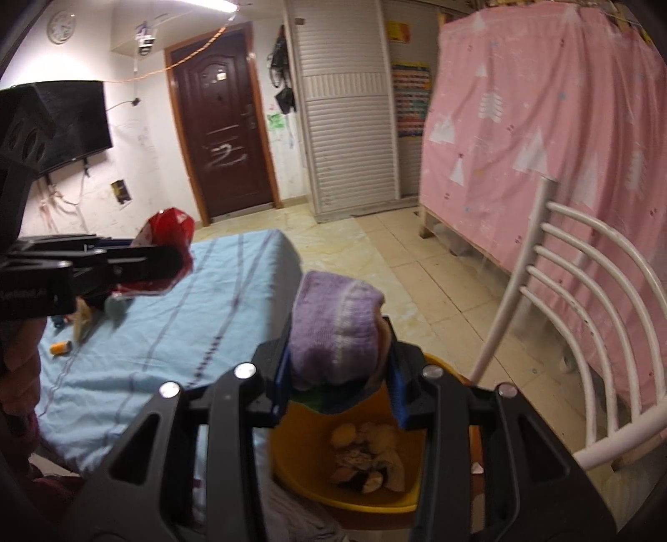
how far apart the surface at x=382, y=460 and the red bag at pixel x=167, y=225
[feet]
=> 1.5
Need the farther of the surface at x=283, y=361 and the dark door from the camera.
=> dark door
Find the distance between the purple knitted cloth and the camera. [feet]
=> 0.3
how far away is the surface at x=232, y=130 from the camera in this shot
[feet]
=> 7.0
